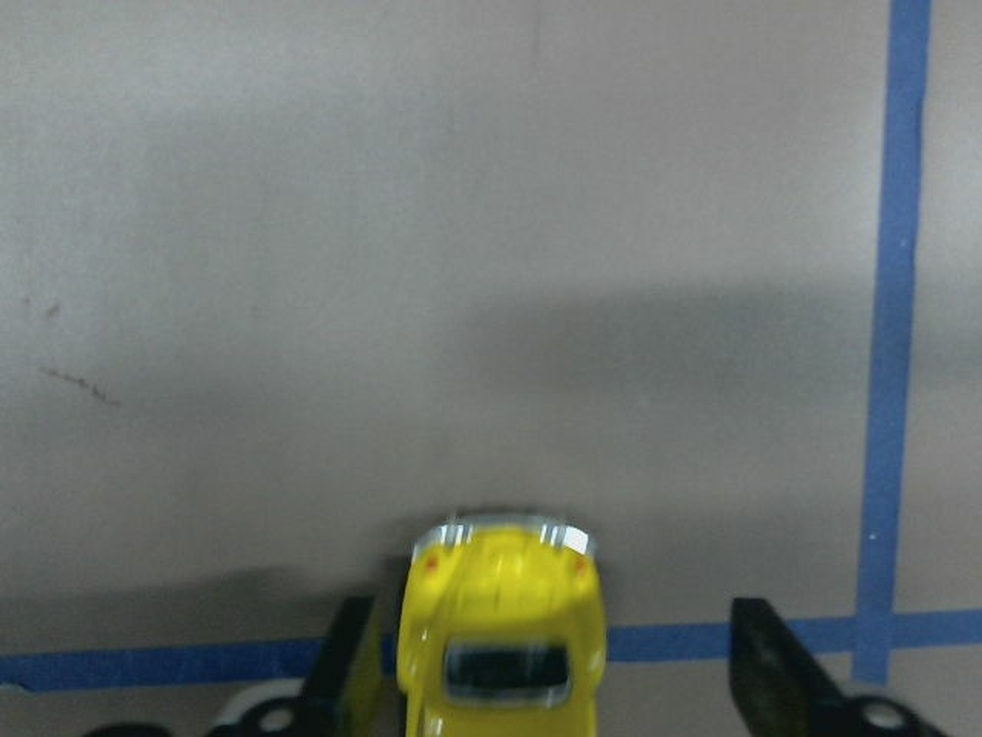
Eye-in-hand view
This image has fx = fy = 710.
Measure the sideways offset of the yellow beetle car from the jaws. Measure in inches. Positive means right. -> -0.4
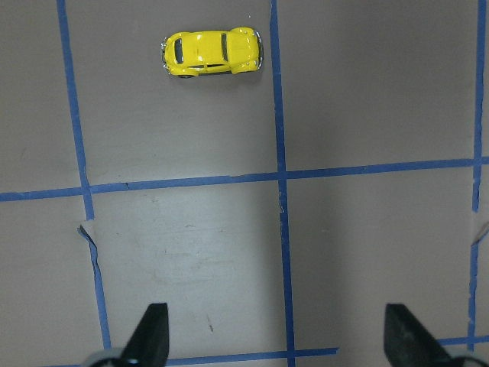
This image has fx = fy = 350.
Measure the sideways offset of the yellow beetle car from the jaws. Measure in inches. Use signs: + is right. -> -2.9
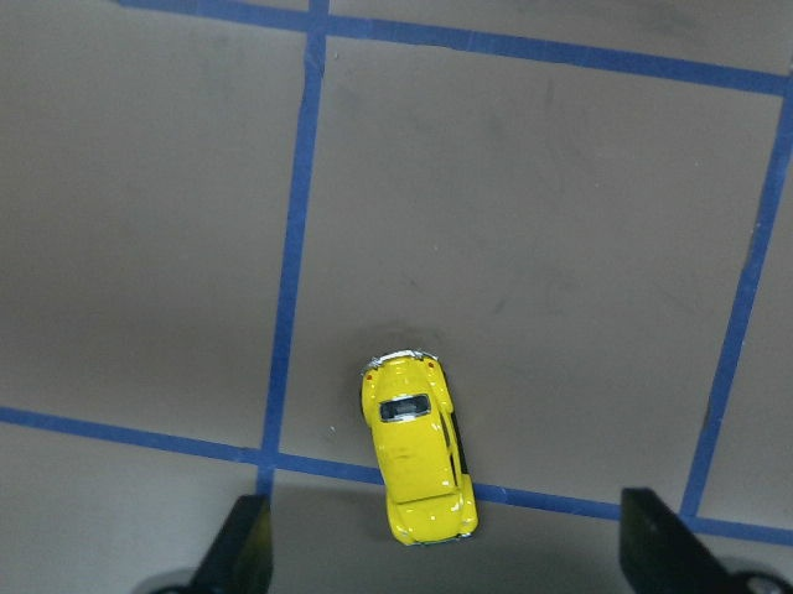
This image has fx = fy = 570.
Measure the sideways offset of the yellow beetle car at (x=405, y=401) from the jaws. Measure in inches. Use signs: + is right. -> -0.4
